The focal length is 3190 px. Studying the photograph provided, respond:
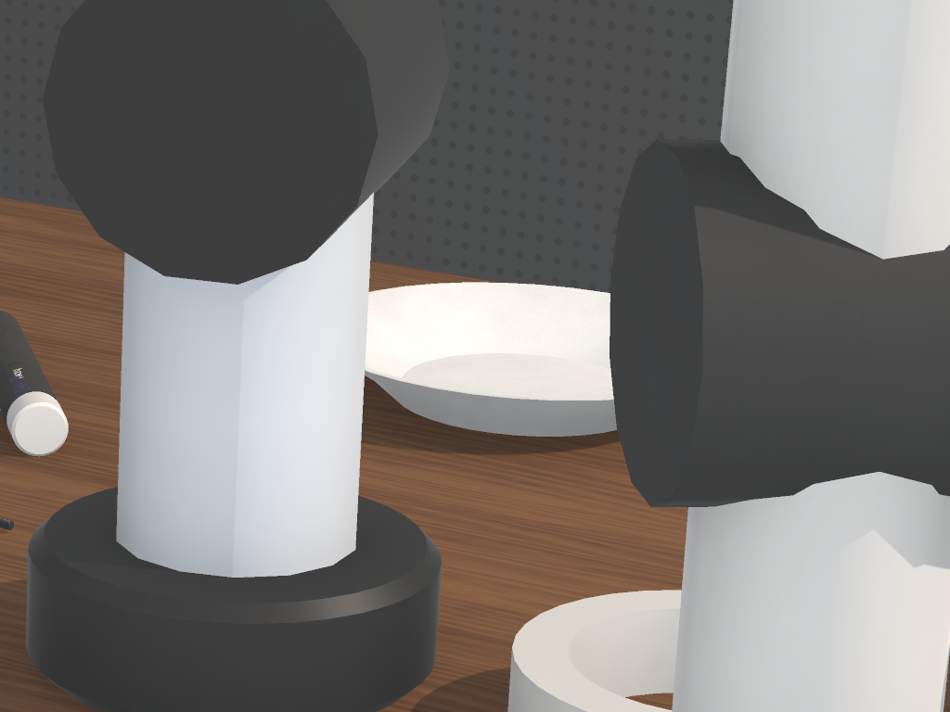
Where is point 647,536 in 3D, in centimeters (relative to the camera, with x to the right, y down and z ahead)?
(5.3, 5.5, 97.8)

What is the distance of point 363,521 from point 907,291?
267mm

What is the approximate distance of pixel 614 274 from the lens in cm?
69.5

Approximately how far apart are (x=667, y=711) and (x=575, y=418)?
29.2cm

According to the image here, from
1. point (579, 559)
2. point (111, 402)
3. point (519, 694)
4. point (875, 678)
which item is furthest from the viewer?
point (111, 402)

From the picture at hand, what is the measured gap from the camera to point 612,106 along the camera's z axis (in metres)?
1.513

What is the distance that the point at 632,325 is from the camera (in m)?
0.680

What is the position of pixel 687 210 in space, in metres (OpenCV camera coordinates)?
(0.042, -0.029, 0.637)

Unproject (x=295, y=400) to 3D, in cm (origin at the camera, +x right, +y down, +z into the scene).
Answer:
(-4.5, 1.1, 81.0)

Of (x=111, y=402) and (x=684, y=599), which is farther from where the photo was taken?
(x=111, y=402)

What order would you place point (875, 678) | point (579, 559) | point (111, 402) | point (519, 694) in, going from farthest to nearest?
point (111, 402) > point (579, 559) > point (519, 694) > point (875, 678)

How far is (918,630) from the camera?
2.183 ft

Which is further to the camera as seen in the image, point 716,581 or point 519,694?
point 519,694

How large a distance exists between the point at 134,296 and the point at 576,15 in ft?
2.371

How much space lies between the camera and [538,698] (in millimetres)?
788

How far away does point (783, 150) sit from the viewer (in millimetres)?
637

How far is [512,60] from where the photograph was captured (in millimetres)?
1530

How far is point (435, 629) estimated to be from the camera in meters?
0.848

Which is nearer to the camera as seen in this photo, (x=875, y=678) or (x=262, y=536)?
(x=875, y=678)

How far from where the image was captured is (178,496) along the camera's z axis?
81.6 cm

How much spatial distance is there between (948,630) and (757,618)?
44 millimetres

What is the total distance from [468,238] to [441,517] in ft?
1.927

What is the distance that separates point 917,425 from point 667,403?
51 millimetres
